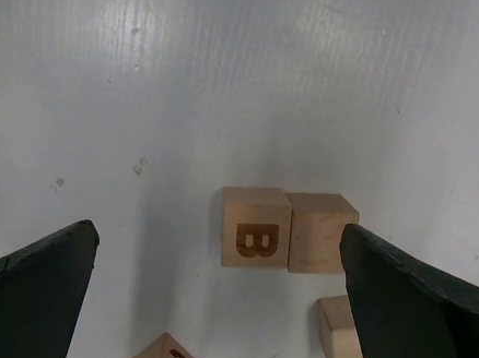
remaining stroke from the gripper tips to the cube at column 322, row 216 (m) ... 0.026
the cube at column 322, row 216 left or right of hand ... right
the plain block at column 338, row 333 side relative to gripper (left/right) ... right
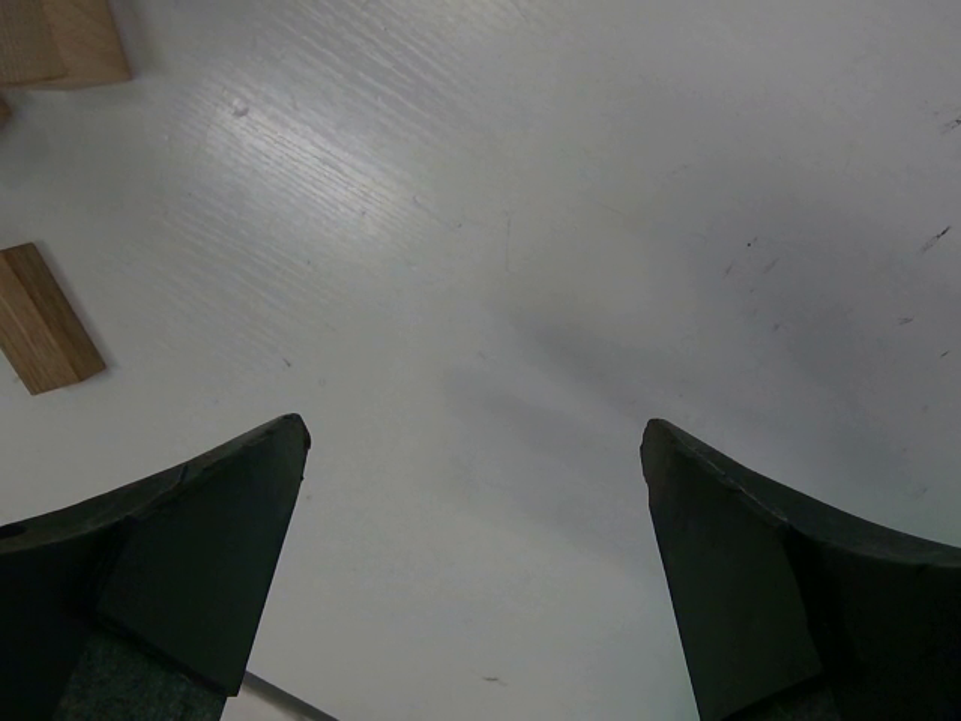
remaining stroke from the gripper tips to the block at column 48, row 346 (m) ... 0.077
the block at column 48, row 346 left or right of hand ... left
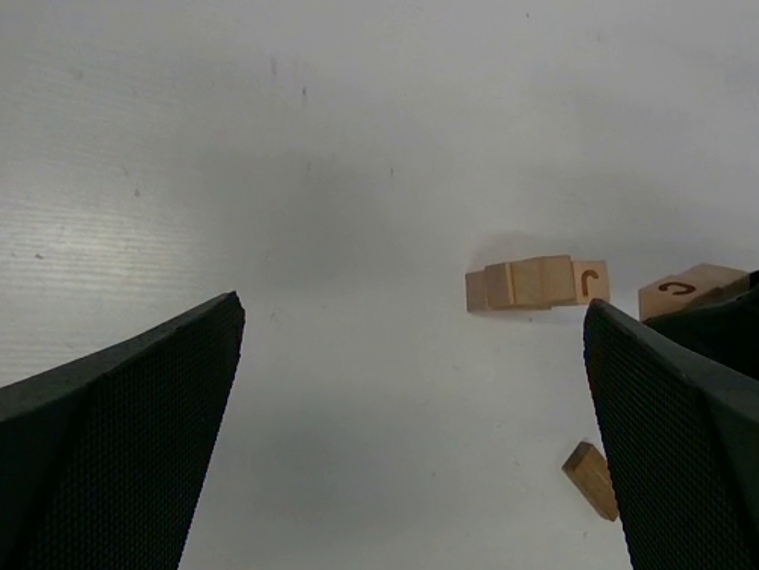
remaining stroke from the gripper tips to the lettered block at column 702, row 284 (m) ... 0.104
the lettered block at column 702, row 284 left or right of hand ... right
